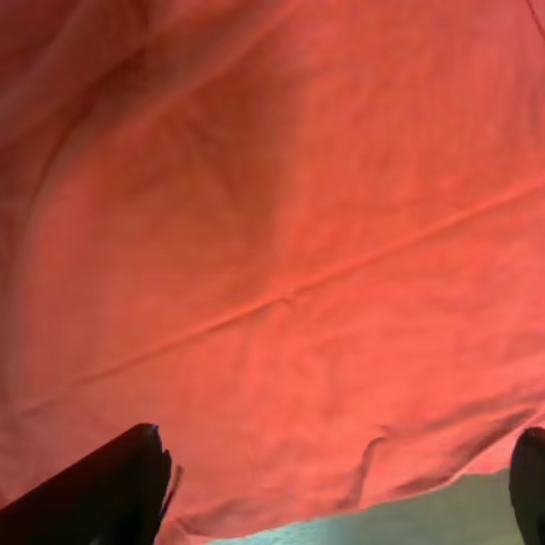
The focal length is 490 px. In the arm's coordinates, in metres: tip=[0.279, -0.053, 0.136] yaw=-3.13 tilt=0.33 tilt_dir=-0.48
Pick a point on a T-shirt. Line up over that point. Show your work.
T-shirt: pixel (267, 226)
Going straight down, the gripper lands at: (430, 263)
Error right in the picture: about -0.084 m
Error up in the picture: about 0.013 m
Picture right, in the arm's axes = (cos(yaw), sin(yaw)) = (cos(-3.13), sin(-3.13)) = (-1.000, -0.012)
Picture up, in the arm's axes = (-sin(yaw), cos(yaw)) = (0.012, -1.000)
Move = error right * picture right + error up * picture up = -0.084 * (-1.000, -0.012) + 0.013 * (0.012, -1.000) = (0.084, -0.012) m
New position = tip + move = (0.279, -0.053) + (0.084, -0.012) = (0.363, -0.065) m
Length of the move = sqrt(0.084^2 + (-0.012)^2) = 0.085 m
Lined up already (within 0.02 m)? 0.085 >= 0.02, so no
